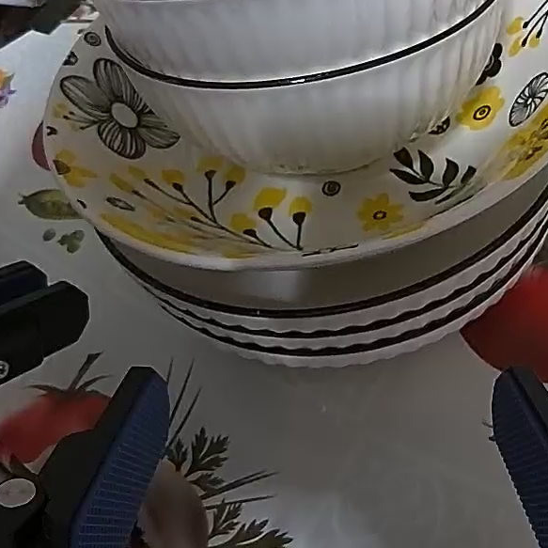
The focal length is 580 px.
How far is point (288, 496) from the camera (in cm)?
17.2
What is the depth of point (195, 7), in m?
0.105
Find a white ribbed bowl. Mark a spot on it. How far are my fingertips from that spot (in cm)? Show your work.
Where the fingertips would meet: at (330, 383), depth: about 12.9 cm
White ribbed bowl: at (335, 122), depth: about 13.2 cm
Ahead = object depth - fingertip depth = 13.2 - 12.9 = 0.3 cm
Right of the fingertips: about 0.1 cm
Down from the fingertips: about -6.0 cm
Straight-line distance = sqrt(ahead^2 + right^2 + down^2) = sqrt(0.3^2 + 0.1^2 + (-6.0)^2) = 6.0 cm
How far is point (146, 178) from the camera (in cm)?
18.1
